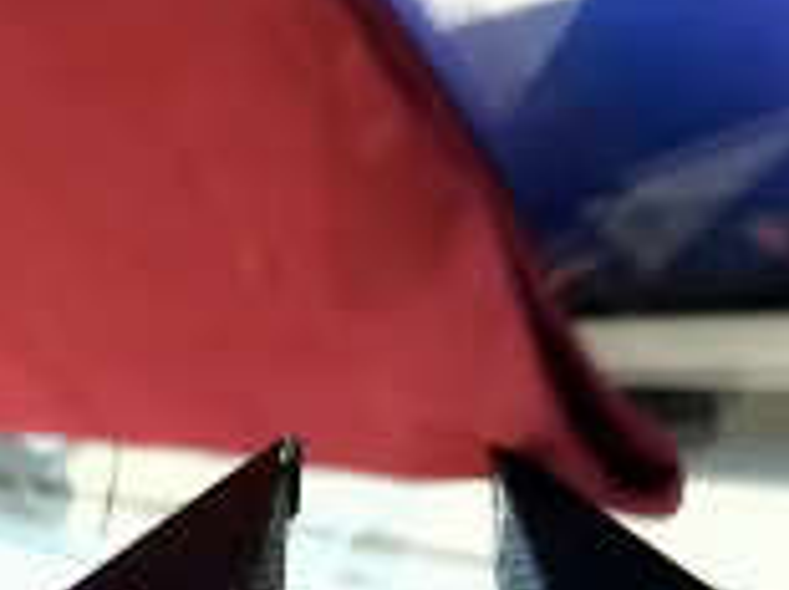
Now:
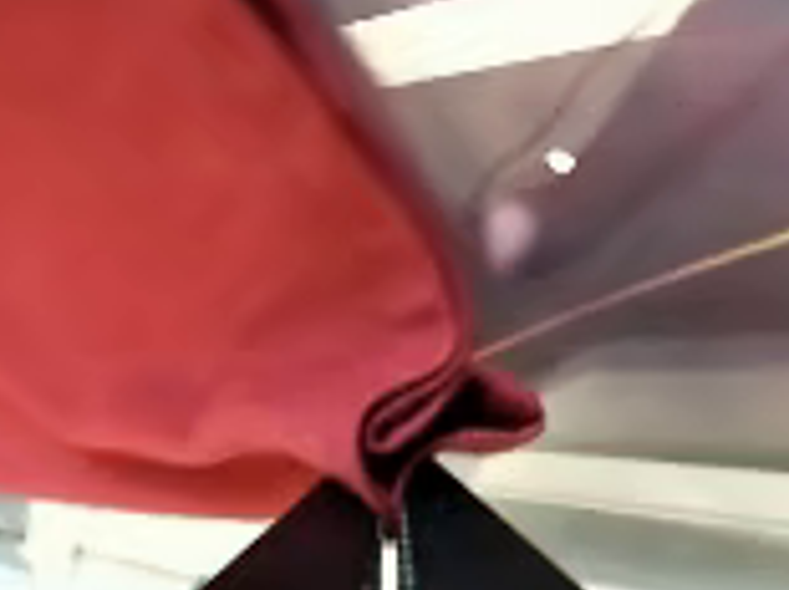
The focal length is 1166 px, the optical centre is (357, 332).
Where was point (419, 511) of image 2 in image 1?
on the gripper
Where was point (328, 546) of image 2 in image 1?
on the gripper
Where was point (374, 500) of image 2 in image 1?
on the gripper
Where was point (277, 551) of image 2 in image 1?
on the gripper
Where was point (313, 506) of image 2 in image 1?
on the gripper
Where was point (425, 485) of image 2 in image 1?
on the gripper
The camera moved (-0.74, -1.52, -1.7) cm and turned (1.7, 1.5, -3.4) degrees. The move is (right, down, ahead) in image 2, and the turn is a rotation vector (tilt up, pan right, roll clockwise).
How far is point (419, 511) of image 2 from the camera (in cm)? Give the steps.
Same point in image 1: it moves with the camera, so can't triangulate
Depth by eye ≈ 13.9 cm
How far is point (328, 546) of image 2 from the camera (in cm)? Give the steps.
Same point in image 1: it moves with the camera, so can't triangulate
Depth by eye ≈ 12.8 cm
